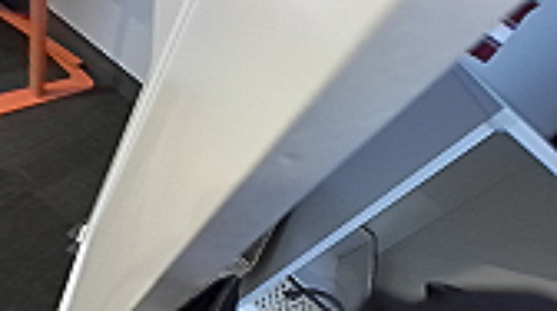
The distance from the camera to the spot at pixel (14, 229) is 66.0 cm.
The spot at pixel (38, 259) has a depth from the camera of 65.3 cm.
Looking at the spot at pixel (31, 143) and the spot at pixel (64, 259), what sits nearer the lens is the spot at pixel (64, 259).
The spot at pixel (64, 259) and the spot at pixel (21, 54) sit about 71.4 cm from each other.
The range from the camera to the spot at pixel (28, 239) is 66.4 cm.
